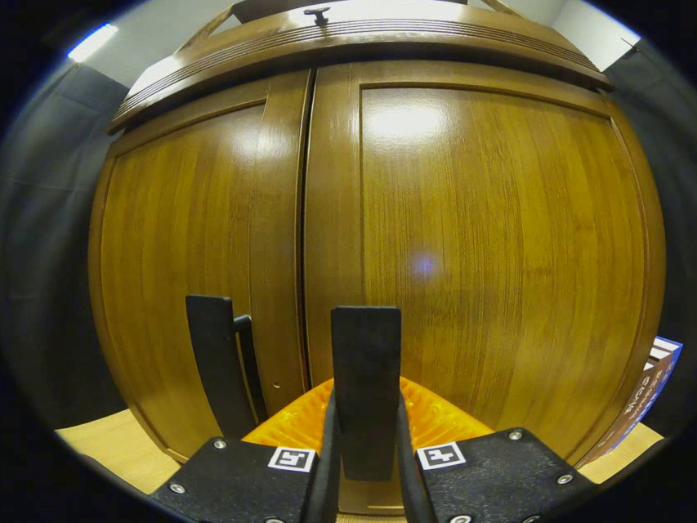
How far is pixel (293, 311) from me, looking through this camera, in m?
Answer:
Close to 0.15 meters.
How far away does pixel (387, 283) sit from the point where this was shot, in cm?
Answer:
Its depth is about 14 centimeters.
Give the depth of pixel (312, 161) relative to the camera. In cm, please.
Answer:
The depth is 15 centimeters.
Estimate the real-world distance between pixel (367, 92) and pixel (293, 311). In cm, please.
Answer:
My estimate is 17 centimeters.
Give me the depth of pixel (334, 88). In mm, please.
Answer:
About 147 millimeters from the camera.
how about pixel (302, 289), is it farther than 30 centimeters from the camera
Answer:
No
